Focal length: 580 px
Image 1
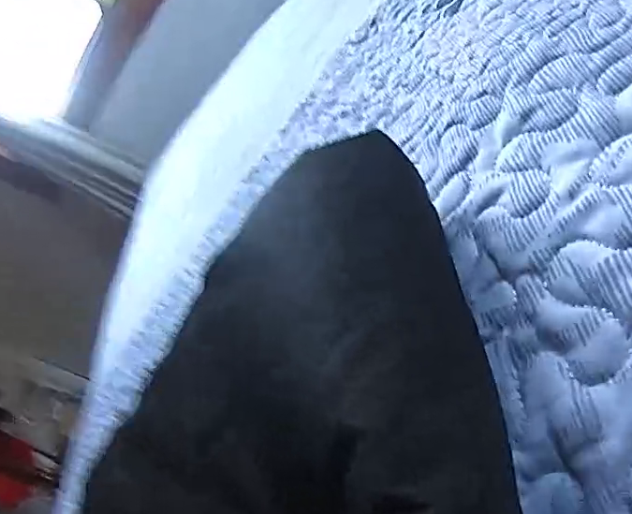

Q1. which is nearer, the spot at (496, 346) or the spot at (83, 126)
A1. spot at (496, 346)

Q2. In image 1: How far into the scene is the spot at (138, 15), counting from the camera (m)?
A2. 1.92

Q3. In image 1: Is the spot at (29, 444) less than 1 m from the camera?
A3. No.

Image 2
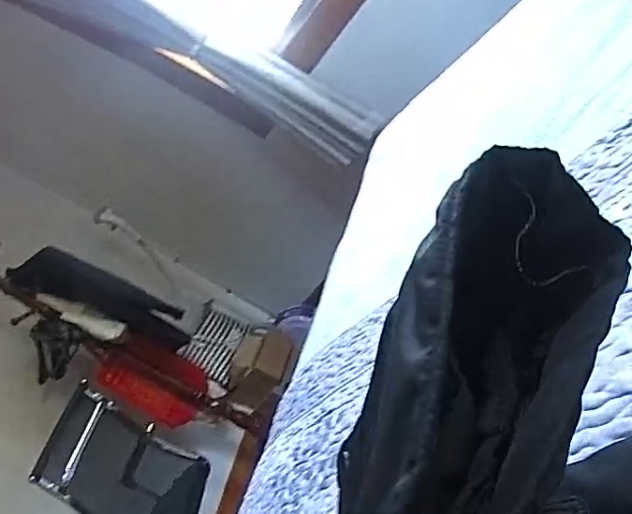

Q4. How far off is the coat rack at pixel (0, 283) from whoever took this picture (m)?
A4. 2.13

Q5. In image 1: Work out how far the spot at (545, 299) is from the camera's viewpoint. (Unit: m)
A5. 0.14

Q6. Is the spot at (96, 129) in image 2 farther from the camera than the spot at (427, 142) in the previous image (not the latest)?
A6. Yes.

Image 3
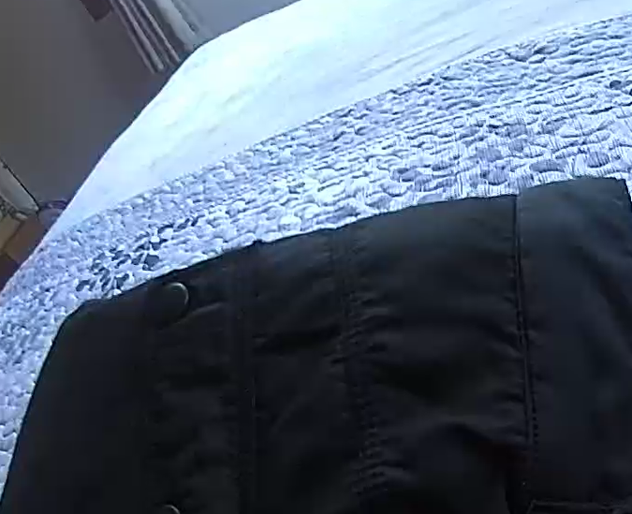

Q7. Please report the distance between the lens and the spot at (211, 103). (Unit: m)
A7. 1.07

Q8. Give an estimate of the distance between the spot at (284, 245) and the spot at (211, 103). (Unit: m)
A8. 0.94

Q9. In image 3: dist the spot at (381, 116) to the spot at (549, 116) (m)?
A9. 0.21

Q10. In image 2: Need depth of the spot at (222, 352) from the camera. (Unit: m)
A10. 2.65

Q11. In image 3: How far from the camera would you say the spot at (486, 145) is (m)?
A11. 0.41

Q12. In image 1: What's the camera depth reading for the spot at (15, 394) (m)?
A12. 2.43

